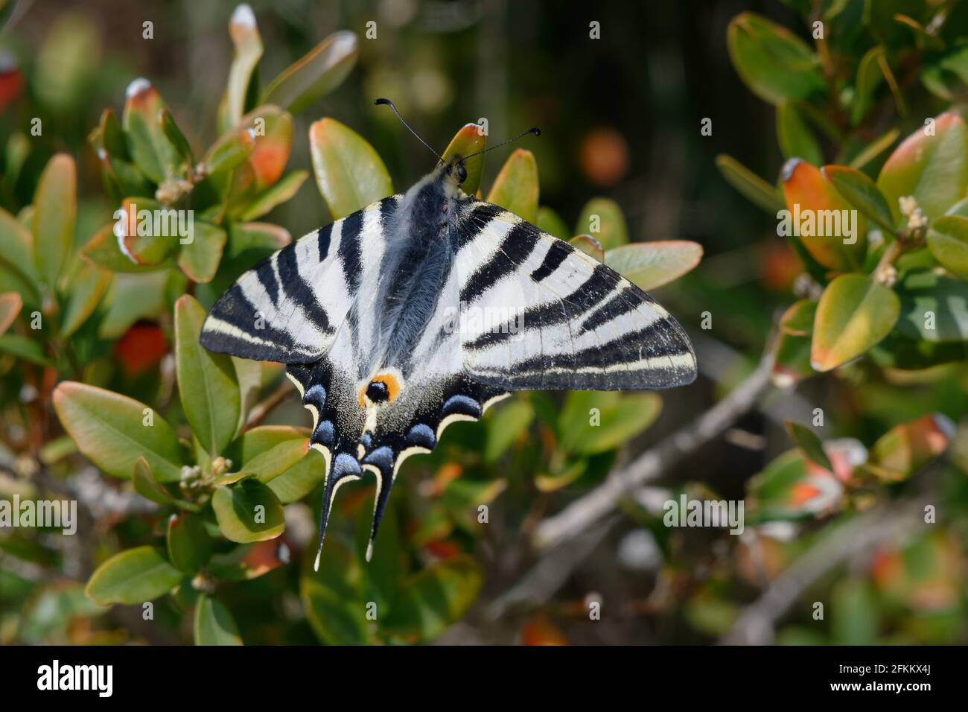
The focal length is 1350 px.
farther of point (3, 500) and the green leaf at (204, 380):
point (3, 500)
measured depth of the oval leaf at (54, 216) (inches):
7.8
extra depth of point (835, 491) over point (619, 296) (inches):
1.2
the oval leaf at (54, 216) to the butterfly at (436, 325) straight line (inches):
2.4
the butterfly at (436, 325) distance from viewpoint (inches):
7.4
